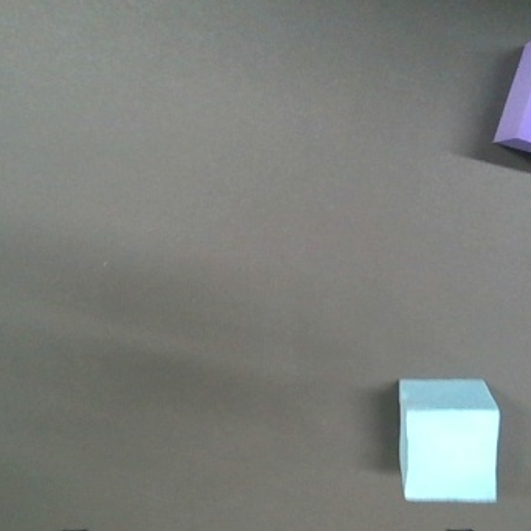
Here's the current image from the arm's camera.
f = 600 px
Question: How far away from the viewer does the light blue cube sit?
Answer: 37.6 centimeters

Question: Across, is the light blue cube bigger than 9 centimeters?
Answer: no

